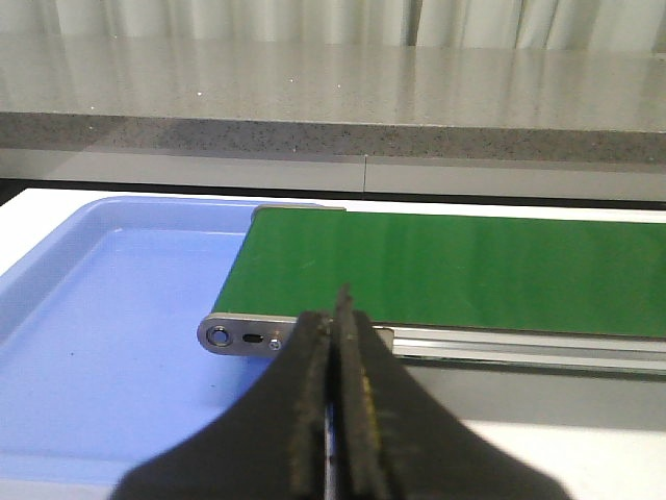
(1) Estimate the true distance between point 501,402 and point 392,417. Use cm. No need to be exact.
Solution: 30 cm
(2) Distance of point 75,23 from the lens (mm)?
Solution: 1075 mm
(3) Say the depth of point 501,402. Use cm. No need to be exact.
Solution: 34 cm
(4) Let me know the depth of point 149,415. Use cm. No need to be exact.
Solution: 32 cm
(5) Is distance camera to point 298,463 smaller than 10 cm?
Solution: yes
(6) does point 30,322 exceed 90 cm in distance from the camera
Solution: no
